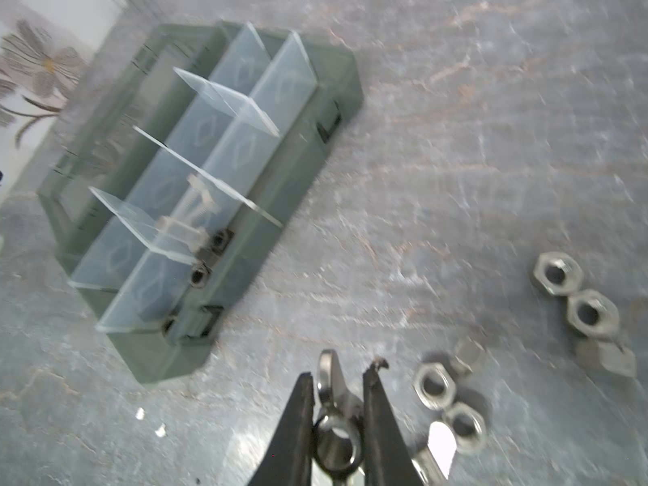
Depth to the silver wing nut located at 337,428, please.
About 7.4 cm
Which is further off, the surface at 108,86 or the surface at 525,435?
The surface at 108,86
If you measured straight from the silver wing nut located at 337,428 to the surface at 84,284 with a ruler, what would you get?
About 29.7 cm
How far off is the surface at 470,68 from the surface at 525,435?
About 26.8 cm
